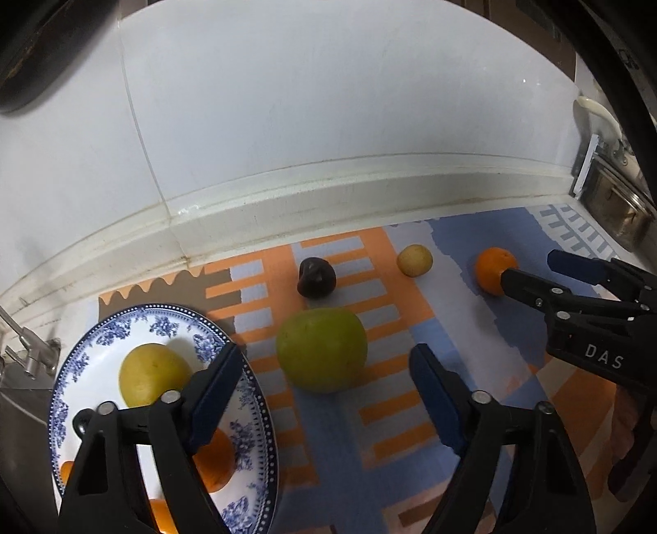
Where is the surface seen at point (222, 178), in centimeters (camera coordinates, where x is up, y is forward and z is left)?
(8.8, 19.4, 8.9)

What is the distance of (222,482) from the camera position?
85 mm

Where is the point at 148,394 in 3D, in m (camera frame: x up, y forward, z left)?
(-0.058, 0.095, 0.090)

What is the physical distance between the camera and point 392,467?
105 mm

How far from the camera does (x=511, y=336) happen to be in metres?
0.151

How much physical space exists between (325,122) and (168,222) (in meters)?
0.166

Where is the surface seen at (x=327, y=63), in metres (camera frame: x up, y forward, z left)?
(0.170, 0.145, -0.002)

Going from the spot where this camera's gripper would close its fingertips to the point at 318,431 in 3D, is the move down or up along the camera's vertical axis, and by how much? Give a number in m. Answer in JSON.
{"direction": "down", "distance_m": 0.050}

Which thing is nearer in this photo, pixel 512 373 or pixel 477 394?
pixel 477 394

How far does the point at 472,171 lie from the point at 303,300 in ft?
0.816

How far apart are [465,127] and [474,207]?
100 millimetres

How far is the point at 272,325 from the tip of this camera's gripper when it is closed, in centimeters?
5.4

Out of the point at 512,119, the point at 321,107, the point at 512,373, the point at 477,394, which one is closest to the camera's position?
the point at 477,394

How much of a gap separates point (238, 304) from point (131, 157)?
160 millimetres

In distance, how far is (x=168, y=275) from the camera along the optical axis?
0.199 meters

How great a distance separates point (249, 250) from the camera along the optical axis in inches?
8.70

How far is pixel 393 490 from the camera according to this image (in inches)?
3.75

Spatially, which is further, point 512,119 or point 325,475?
point 512,119

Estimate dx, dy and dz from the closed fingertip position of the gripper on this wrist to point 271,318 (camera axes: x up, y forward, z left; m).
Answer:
(0.007, 0.044, 0.038)

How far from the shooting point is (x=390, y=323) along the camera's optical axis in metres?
0.168

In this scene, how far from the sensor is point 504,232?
0.231 metres

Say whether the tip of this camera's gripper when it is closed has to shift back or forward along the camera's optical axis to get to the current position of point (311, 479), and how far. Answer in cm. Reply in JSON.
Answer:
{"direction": "back", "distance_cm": 2.8}

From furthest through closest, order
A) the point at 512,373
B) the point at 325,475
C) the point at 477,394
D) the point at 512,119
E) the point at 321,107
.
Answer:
the point at 512,119 > the point at 321,107 > the point at 512,373 > the point at 325,475 > the point at 477,394

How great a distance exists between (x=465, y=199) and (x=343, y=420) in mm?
284

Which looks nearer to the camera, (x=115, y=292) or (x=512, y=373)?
(x=512, y=373)

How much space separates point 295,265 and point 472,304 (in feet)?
0.480

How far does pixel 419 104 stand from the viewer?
187 mm
